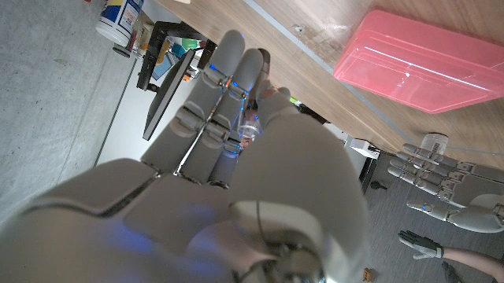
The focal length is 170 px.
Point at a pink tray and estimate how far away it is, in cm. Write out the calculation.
Pixel: (425, 63)
Endpoints: (412, 106), (436, 26)
Size in pixels = √((436 - 412)² + (106 - 26)²) = 84 px
Real size ≈ 12.8 cm
Depth = focal length × real size / size in pixels = 170 × 12.8 / 84 = 25.9 cm
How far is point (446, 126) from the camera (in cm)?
45.3
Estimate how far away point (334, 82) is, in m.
0.48
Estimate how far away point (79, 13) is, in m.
0.80
